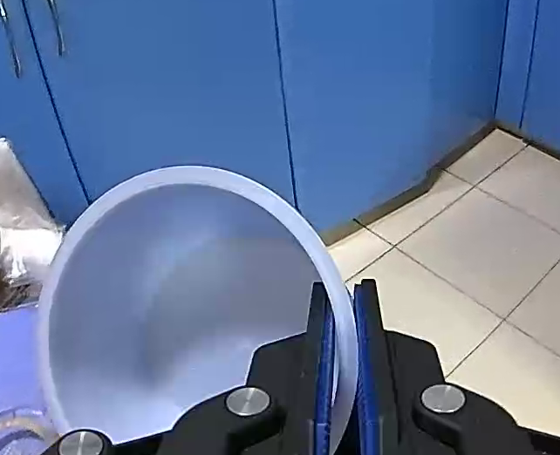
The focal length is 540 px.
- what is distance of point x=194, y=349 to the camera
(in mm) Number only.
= 155
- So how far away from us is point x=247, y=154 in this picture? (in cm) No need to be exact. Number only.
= 90
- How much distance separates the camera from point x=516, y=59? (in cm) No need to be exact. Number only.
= 124
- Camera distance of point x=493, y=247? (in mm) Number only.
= 1107
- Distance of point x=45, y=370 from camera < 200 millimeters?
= Yes.
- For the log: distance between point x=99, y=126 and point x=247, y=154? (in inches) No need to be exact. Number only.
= 11
